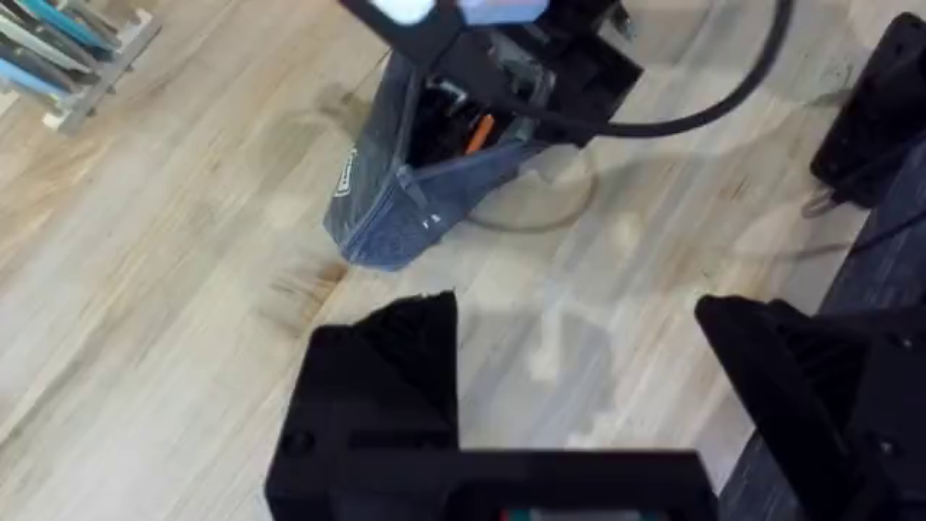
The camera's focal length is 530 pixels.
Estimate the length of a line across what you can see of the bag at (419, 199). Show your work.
True size ≈ 13.9 cm
Endpoints: (385, 269), (460, 116)
Apparent size = √((460 − 385)² + (269 − 116)²) = 170 px
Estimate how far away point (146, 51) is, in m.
0.464
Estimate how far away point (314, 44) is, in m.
0.476
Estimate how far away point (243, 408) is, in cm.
42.0
